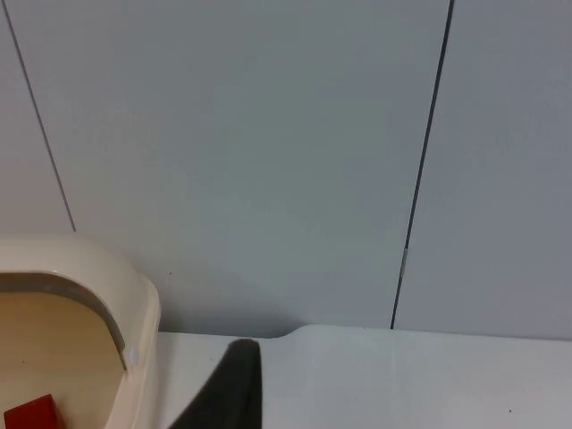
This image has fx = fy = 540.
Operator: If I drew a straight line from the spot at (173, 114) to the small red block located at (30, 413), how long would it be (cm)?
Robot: 33.3cm.
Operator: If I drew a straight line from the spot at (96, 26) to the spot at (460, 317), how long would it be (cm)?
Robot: 53.8cm.
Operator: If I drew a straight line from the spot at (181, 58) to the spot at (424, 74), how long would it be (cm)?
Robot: 21.8cm.
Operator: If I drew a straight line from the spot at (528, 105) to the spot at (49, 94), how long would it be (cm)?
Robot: 45.4cm.
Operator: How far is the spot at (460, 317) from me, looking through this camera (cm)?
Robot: 70.7cm.
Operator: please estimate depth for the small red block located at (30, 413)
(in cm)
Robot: 55.4cm.
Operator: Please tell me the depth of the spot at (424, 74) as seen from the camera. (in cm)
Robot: 48.4cm.
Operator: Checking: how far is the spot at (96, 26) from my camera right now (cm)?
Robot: 48.7cm.
